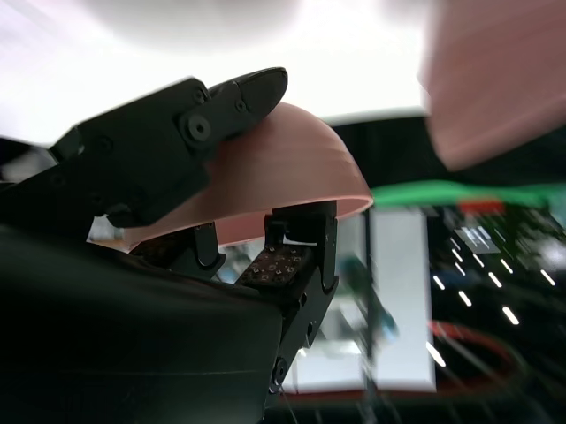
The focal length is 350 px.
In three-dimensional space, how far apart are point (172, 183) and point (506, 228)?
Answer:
About 3.63m
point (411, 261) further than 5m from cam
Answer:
No
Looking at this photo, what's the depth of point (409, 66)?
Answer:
About 0.35m
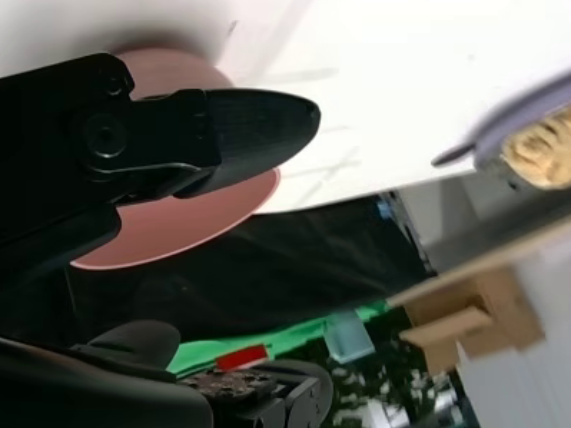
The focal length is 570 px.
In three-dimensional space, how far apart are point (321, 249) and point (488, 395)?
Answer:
About 1.64m
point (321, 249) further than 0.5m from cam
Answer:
Yes
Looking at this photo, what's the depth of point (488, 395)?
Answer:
About 2.35m
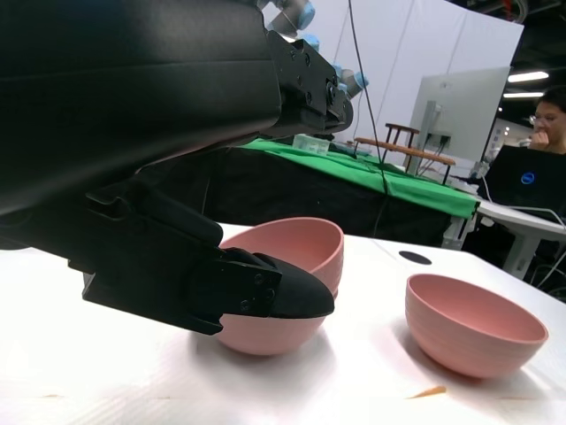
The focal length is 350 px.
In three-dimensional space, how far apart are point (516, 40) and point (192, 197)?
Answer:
About 2.70m
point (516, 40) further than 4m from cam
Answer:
No
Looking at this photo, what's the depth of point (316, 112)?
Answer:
About 0.13m
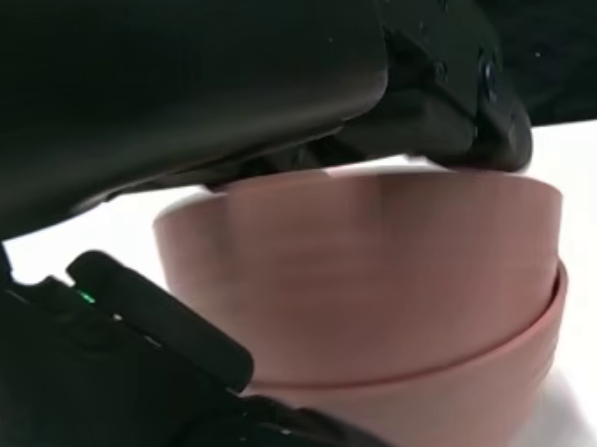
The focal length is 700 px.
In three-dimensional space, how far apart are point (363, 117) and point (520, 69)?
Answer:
About 0.78m
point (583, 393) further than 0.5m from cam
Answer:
No
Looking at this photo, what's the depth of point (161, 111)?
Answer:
About 0.07m
